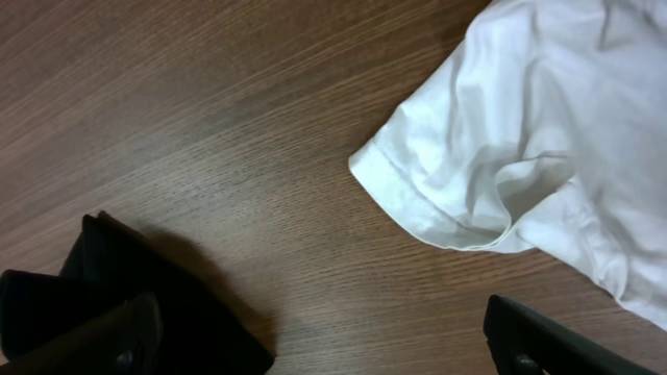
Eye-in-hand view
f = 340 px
Query: gripper to the black cloth at pixel <115, 270>: go left or go right?
Result: left
Query: If the hand keeps moving straight where it points, how far until the fingertips are level with the black cloth at pixel <115, 270> (centimeters)? Leave out the unit.
Result: 13.0
